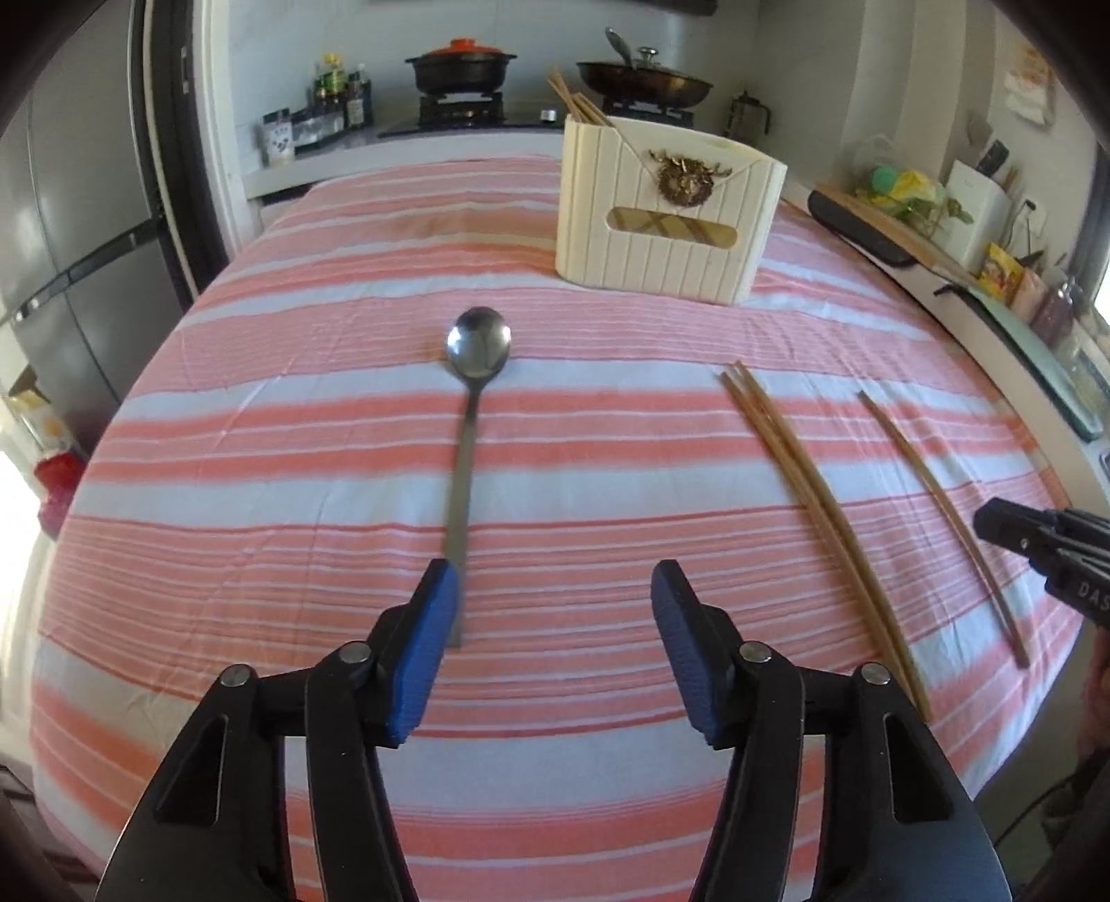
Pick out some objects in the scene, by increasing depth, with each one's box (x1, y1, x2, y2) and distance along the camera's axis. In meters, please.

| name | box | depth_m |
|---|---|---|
| wooden chopstick | [734, 361, 932, 722] | 0.145 |
| wooden chopstick | [722, 370, 910, 686] | 0.190 |
| metal spoon | [445, 307, 511, 647] | 0.223 |
| white knife block | [556, 118, 787, 305] | 0.232 |
| gas stove | [379, 92, 562, 137] | 0.670 |
| gas stove | [602, 97, 694, 128] | 0.720 |

